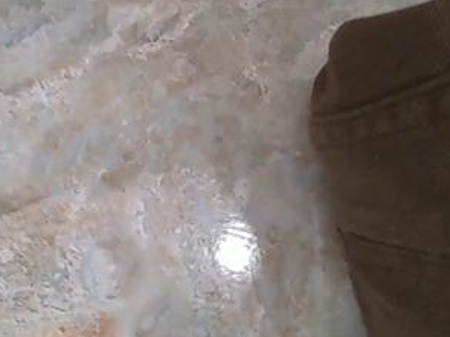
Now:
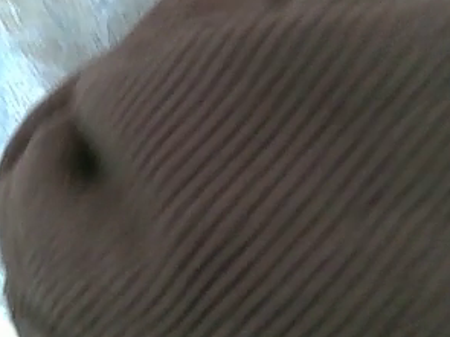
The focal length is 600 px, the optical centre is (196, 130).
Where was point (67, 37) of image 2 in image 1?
[123, 234]
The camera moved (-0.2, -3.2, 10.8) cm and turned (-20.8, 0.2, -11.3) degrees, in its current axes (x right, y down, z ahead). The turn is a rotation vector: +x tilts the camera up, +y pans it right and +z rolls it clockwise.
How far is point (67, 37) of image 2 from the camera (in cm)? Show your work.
Same point in image 1: (123, 234)
Lens distortion: small
Without the rotation = (123, 234) rotated by (20.8, -0.2, 11.3) degrees = (123, -2)
Disparity in x = 123 - 67 = 56 px
Pixels from centre = 123 - 196 = -73 px
Depth = (focal length · move right - pixels from centre · move ahead) / disparity = (600 · (-0.2) - (-73) · 10.8) / 56 = (-120 - (-788.4)) / 56 = 668.4 / 56 = 11.9 cm
